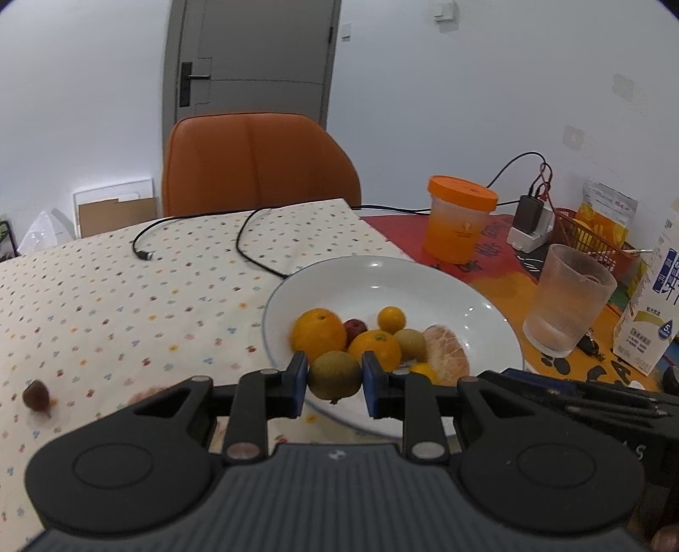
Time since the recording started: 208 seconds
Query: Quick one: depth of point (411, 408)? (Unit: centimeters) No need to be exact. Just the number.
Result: 8
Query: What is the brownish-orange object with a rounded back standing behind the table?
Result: It is a chair.
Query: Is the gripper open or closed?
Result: The gripper is closed on a small round greenish-brown object.
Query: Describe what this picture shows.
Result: A black gripper holds a small round greenish-brown object in front of a white plate of fruit on a table with a spotted cover, with a cup, a lidded container and a carton to the right and a chair and a grey door behind.
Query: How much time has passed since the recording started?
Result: 208 seconds have passed since the recording started.
